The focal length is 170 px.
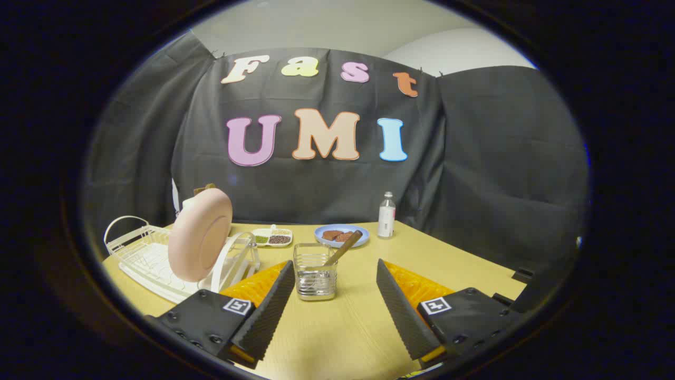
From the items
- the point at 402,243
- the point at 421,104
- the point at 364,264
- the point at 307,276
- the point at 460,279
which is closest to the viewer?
the point at 307,276

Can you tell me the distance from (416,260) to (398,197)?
59.1cm

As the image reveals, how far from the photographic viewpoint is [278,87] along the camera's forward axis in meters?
0.761

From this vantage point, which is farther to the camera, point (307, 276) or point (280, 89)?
point (280, 89)

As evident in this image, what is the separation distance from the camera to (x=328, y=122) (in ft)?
2.895

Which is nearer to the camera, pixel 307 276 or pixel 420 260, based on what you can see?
pixel 307 276

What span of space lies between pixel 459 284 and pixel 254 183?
0.949 metres

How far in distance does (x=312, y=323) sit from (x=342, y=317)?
0.052 meters

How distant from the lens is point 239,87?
0.683 meters

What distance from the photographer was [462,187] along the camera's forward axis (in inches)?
36.14

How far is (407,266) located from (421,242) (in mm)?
224

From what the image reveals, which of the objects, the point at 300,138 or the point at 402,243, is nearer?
the point at 402,243

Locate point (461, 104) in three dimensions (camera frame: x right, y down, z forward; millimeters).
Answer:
(865, -763, 835)

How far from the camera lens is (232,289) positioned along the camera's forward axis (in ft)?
0.261

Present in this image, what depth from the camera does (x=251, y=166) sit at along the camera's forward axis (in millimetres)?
795

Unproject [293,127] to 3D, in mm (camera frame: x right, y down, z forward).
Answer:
(-254, -425, 828)

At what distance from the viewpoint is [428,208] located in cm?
104.4

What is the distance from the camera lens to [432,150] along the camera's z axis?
1047mm

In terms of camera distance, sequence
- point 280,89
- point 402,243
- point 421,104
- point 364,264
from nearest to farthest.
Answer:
point 364,264
point 402,243
point 280,89
point 421,104

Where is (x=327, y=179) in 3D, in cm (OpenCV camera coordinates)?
(-7.7, -10.6, 91.5)

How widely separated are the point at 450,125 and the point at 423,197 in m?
0.666

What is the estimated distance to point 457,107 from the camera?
2.887 ft

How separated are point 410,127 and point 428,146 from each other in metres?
0.193
